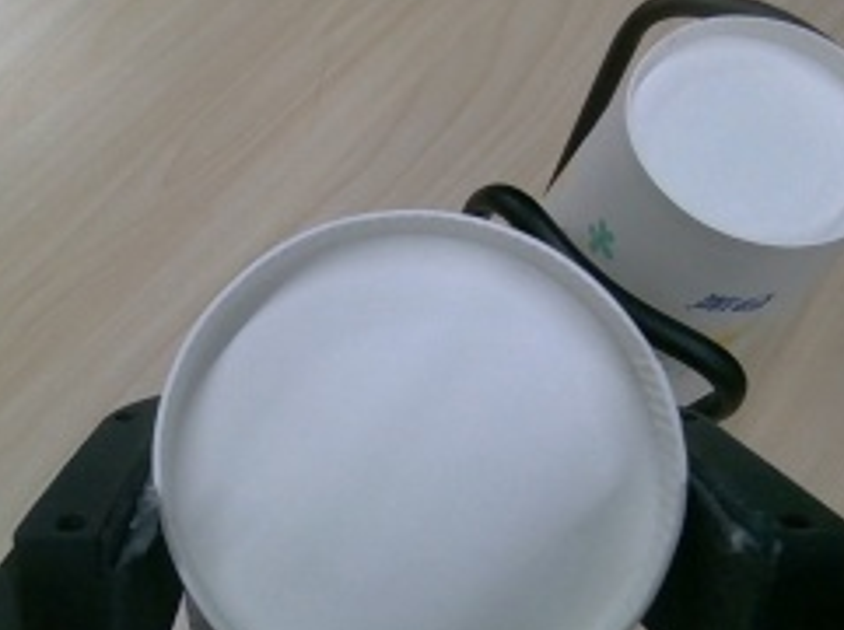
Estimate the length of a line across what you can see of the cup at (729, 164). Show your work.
Physical size ≈ 5.1 cm
Opposite edges: (622, 84), (843, 250)
Size in the image = √((843 - 622)² + (250 - 84)²) = 276 px
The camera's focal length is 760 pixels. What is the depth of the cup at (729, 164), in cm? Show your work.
Depth = focal length · physical size / size in the image = 760 · 5.1 / 276 = 14.0 cm
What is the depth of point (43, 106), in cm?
31.3
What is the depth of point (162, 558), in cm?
8.3
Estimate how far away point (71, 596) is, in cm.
7.0
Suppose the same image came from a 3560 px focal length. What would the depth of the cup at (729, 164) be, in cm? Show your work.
Depth = focal length · physical size / size in the image = 3560 · 5.1 / 276 = 65.8 cm
